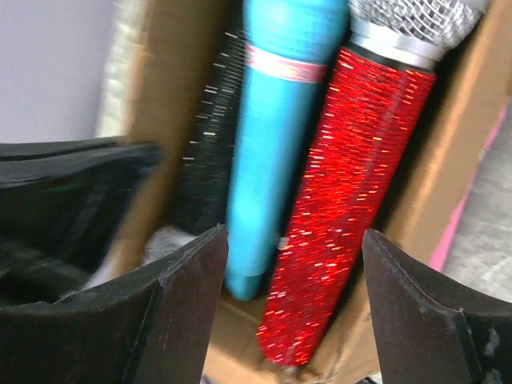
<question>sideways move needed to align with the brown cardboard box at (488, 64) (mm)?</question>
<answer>That's 81 mm to the right.</answer>
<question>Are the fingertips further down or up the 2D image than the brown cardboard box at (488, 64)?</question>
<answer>The fingertips are further down in the 2D image.</answer>
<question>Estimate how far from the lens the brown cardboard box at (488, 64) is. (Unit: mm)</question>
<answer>Maybe 144 mm.</answer>
